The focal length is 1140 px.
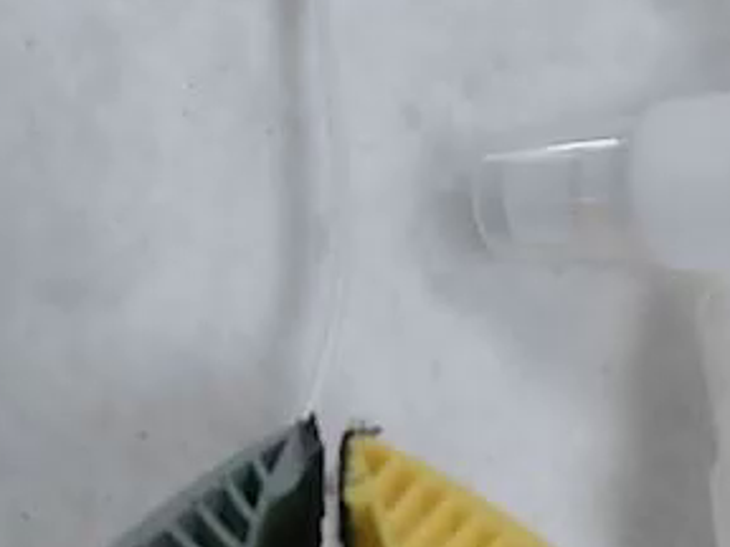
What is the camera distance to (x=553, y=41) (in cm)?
17.5

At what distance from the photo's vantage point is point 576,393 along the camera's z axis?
15.6 centimetres

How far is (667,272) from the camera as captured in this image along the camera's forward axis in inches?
6.23

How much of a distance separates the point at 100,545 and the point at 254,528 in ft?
0.200

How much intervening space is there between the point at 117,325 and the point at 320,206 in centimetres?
3.6

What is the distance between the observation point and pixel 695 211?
0.143m

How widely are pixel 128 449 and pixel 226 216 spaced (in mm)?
39

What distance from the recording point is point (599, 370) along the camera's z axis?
0.156 metres

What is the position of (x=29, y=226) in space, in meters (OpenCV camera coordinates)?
(-0.054, -0.008, 0.188)

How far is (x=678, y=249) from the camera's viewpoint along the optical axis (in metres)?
0.147

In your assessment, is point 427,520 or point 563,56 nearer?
point 427,520

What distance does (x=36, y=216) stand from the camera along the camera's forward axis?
0.188m

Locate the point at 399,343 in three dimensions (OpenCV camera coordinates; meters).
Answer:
(0.005, 0.010, 0.165)

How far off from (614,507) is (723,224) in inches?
1.57

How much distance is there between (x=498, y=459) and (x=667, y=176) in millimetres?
45

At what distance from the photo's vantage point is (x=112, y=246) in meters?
0.183

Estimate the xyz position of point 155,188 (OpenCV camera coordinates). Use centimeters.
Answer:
(-3.3, -1.4, 18.4)

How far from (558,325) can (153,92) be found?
0.079 metres

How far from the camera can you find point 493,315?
6.41 inches

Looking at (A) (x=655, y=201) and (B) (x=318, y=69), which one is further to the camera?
(B) (x=318, y=69)

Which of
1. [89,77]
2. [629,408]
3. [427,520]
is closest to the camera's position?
[427,520]

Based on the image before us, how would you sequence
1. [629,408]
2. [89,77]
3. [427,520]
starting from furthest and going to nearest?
[89,77] → [629,408] → [427,520]
